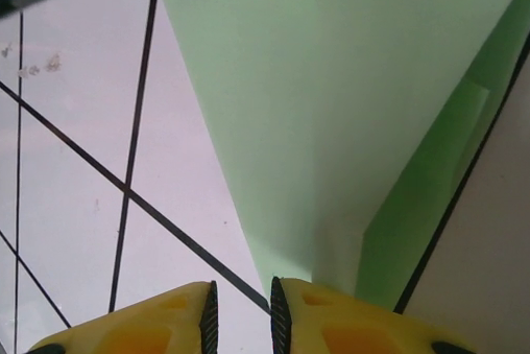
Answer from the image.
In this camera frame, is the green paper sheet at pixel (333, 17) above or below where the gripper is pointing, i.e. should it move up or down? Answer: up
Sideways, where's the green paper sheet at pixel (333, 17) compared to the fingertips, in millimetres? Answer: right by 19
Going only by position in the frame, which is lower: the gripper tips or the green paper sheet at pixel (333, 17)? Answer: the gripper tips
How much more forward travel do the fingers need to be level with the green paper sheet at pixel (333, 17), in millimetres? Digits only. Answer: 26
